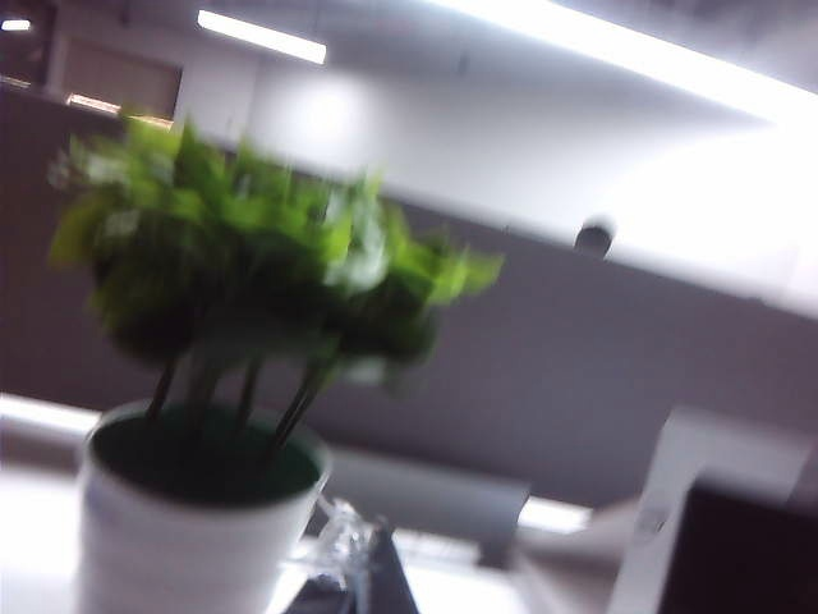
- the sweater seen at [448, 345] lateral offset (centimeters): no sweater in view
